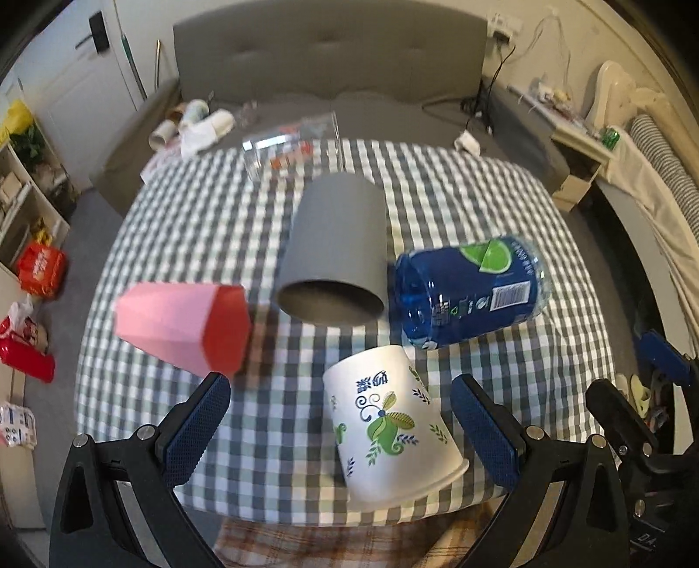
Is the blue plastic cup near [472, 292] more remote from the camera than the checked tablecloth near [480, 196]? no
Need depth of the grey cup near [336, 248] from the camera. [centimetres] ~15.0 centimetres
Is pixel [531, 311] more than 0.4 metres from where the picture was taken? no
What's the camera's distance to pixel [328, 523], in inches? ~5.4 inches
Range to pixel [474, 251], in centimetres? ~15.6 centimetres
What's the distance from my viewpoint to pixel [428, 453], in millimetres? ~106 millimetres
